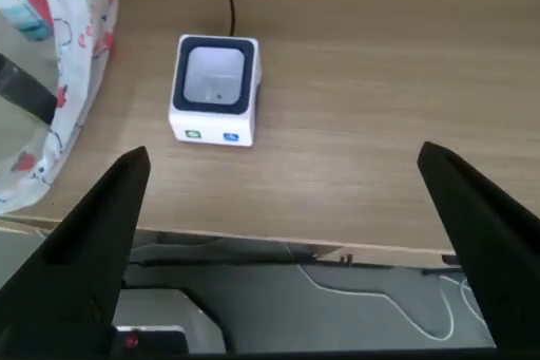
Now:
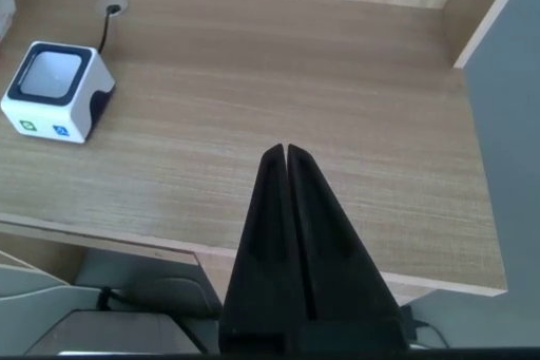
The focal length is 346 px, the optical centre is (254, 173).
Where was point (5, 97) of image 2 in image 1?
[172, 108]
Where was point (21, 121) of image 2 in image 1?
[187, 131]
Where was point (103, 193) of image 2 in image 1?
[288, 201]
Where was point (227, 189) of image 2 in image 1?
[414, 186]
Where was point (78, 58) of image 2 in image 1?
[239, 53]
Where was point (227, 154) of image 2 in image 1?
[404, 146]
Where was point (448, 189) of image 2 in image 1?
out of view
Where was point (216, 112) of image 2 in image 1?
[379, 96]
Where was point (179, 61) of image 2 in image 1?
[319, 35]
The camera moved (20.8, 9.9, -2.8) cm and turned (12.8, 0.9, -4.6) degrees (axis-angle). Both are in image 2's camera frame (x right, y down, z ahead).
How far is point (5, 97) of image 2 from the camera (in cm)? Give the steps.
In image 1: (172, 108)
Lens distortion: small
With the camera's turn undone = (172, 108) rotated by (-12.8, -0.9, 4.6) degrees = (170, 179)
Shift in x = 170 - 5 = 165 px
Pixels from centre = 170 - 254 = -84 px
Depth = (focal length * move right - pixels from centre * move ahead) / shift = (346 * 20.8 - (-84) * (-2.8)) / 165 = (7196.8 - 235.2) / 165 = 6961.6 / 165 = 42.2 cm
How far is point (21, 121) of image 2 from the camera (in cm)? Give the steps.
In image 1: (187, 131)
Lens distortion: small
With the camera's turn undone = (187, 131) rotated by (-12.8, -0.9, 4.6) degrees = (182, 203)
Shift in x = 182 - 21 = 161 px
Pixels from centre = 182 - 254 = -72 px
Depth = (focal length * move right - pixels from centre * move ahead) / shift = (346 * 20.8 - (-72) * (-2.8)) / 161 = (7196.8 - 201.6) / 161 = 6995.2 / 161 = 43.4 cm
